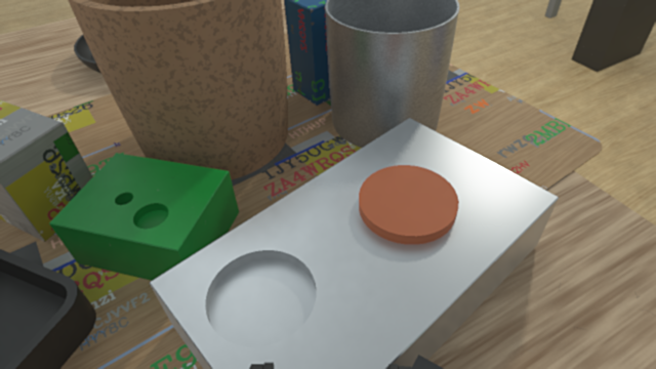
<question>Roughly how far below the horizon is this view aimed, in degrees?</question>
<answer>44 degrees</answer>
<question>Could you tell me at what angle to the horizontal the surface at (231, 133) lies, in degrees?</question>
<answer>87 degrees</answer>
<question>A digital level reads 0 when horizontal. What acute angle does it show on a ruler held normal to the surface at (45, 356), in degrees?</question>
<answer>0 degrees</answer>
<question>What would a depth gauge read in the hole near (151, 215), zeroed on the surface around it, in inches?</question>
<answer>0.2 inches</answer>
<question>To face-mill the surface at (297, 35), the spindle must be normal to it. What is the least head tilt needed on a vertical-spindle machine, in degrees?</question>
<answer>90 degrees</answer>
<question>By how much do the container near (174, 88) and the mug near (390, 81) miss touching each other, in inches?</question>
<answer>1.1 inches</answer>
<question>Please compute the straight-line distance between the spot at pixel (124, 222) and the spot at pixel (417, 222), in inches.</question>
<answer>5.8 inches</answer>
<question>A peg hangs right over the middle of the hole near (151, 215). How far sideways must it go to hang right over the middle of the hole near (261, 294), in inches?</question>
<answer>3.2 inches</answer>
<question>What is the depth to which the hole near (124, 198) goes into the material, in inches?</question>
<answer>0.3 inches</answer>
